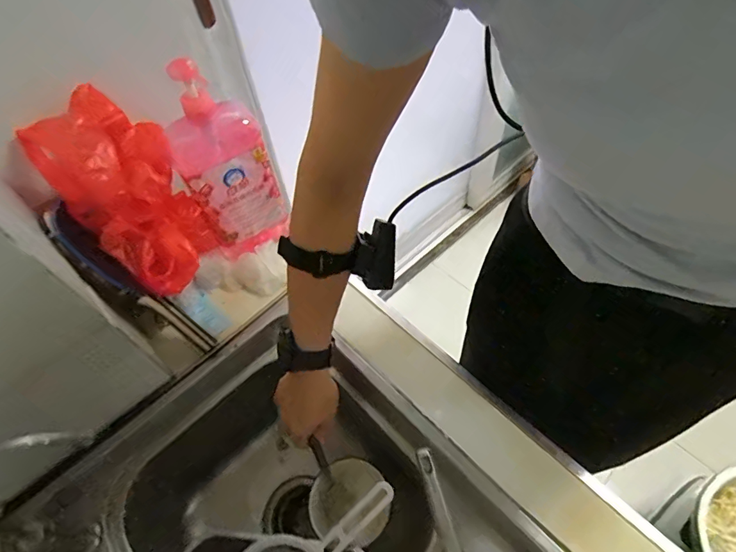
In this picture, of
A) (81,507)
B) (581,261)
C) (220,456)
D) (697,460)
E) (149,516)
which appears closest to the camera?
(581,261)

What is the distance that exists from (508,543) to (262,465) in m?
0.364

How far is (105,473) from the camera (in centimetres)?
49.3

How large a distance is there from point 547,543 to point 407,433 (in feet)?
0.573

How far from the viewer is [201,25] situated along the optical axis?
62.3 cm

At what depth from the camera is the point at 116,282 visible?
48.6cm

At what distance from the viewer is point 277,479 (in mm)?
644

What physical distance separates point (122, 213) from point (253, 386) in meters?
0.278

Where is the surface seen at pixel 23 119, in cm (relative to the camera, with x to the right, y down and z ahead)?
(-36.7, -16.7, 45.1)

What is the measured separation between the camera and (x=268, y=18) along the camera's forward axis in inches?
30.19

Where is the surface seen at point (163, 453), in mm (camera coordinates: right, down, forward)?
(-255, 221, 530)

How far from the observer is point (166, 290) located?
0.526 metres

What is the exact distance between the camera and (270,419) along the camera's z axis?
2.117 ft

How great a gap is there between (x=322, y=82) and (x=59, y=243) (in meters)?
0.343

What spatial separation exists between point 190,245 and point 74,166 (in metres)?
0.145

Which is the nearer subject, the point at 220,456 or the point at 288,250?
the point at 288,250

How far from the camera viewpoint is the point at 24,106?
0.440 metres

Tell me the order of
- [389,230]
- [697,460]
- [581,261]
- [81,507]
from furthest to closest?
[697,460]
[81,507]
[389,230]
[581,261]

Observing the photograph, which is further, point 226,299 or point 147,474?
point 226,299

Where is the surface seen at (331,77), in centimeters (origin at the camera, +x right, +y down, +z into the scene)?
(-2.7, -14.5, 31.2)

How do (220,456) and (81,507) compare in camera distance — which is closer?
(81,507)

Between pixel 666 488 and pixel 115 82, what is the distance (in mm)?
1185

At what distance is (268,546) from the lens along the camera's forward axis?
0.498 meters
